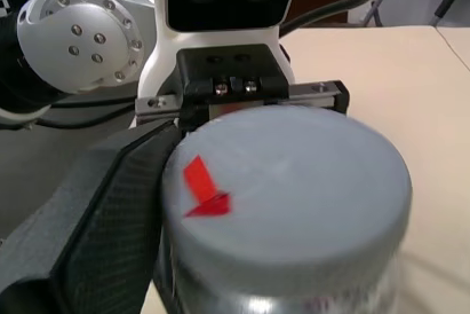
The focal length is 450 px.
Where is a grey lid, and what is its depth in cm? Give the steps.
Location: (317, 183)
Edge pixels: (164, 201), (409, 201)
Size in pixels = 409 - 164 = 245 px
Physical size ≈ 4.4 cm
Depth = focal length × physical size / size in pixels = 450 × 4.4 / 245 = 8.1 cm
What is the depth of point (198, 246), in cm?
7.2
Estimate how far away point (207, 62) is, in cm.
15.5
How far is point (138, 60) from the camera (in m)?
0.240
